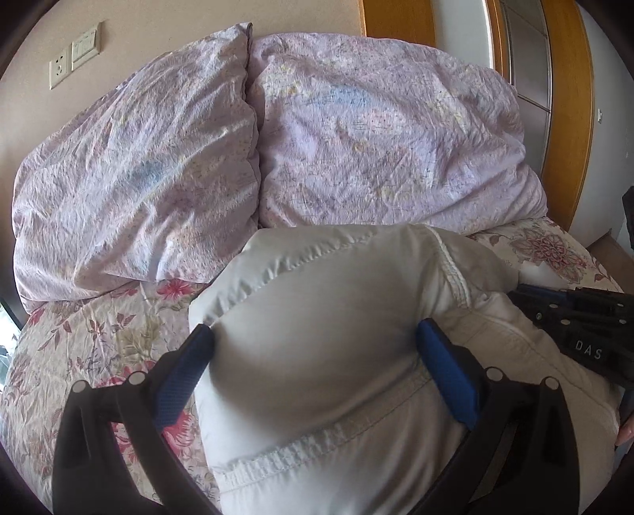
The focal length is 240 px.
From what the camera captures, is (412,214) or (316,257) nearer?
(316,257)

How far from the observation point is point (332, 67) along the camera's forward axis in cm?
25.4

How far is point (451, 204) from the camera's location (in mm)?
297

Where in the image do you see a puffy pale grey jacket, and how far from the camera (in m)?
(317,297), 0.096 m

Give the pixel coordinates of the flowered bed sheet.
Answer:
(78, 336)

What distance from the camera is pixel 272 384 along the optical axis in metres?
0.081

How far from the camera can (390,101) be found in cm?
24.4

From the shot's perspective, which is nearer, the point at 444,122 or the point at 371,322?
the point at 371,322

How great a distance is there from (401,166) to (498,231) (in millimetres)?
217

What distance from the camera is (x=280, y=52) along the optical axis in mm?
250

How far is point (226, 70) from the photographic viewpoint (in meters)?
0.229

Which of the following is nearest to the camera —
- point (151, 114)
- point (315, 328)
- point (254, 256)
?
point (315, 328)

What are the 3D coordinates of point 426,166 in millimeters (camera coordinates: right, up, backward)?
(145, 121, -281)

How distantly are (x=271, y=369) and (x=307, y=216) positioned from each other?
0.234 meters

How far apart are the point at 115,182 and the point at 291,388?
0.336 m

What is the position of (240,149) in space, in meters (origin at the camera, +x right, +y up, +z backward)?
(-0.093, 0.135, -0.268)

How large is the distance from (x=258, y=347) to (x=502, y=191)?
411mm

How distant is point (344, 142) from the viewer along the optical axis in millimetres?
270

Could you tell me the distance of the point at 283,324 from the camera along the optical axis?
3.55 inches
